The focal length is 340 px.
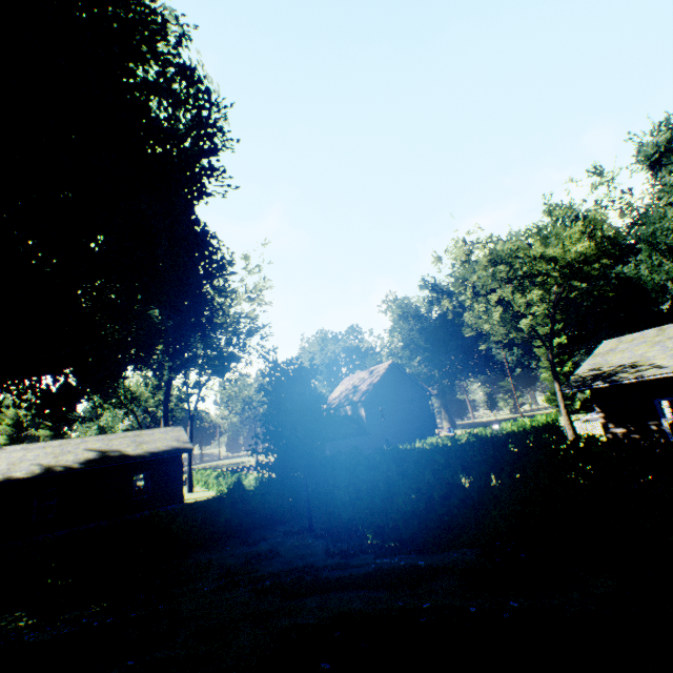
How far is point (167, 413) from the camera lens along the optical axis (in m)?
35.8

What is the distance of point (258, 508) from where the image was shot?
58.5 ft

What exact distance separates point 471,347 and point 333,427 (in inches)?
1921

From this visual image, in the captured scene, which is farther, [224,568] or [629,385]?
[629,385]

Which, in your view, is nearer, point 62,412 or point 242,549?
point 242,549

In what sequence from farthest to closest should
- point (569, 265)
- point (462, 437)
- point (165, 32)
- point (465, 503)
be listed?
point (569, 265) > point (462, 437) > point (165, 32) > point (465, 503)

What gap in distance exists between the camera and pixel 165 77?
43.5 ft

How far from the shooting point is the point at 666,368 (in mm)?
12273

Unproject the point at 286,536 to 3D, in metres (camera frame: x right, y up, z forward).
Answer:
(-2.28, -9.14, 15.35)

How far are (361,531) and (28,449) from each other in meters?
24.0

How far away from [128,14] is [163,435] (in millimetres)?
25426

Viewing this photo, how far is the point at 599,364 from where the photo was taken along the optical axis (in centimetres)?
1574

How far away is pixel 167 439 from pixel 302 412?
15926mm

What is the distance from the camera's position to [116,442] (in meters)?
25.0

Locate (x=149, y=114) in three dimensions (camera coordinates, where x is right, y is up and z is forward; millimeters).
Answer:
(-6890, 8210, 12422)

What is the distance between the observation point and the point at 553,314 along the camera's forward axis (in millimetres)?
32719

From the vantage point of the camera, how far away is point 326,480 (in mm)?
16719

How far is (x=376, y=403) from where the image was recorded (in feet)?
127

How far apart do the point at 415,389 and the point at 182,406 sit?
90.8 feet

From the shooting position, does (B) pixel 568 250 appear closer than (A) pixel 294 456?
No

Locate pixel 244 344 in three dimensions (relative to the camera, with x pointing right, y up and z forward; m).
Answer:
(-10.48, -0.90, 38.34)

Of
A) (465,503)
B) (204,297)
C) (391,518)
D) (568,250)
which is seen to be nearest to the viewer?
(465,503)

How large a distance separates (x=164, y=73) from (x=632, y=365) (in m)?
22.2
